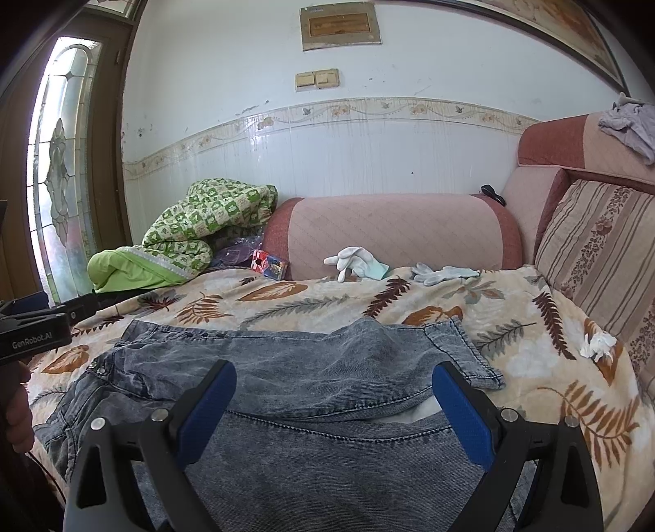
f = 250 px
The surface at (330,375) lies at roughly 11.4 inches from the camera.
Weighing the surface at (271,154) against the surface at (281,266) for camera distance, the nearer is the surface at (281,266).
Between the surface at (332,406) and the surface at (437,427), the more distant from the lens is the surface at (332,406).
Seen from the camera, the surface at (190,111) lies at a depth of 31.9 inches.
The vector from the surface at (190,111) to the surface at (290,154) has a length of 22.9 inches.
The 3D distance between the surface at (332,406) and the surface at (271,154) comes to 37.1 inches.
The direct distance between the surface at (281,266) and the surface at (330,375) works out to 17.9 inches.
